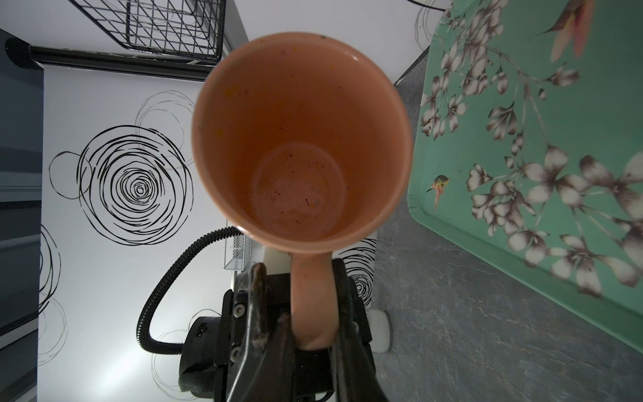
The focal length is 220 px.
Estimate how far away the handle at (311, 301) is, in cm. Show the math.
True span: about 1.7 cm
Opposite edges: (290, 302), (336, 300)
Span in pixels = sqrt((336 - 290)^2 + (302 - 300)^2) = 46 px
Distance = focal length * true span / span in pixels = 220 * 1.7 / 46 = 8.1 cm
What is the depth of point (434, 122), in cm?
37.4
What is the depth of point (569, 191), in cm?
18.1
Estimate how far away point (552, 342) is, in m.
0.190
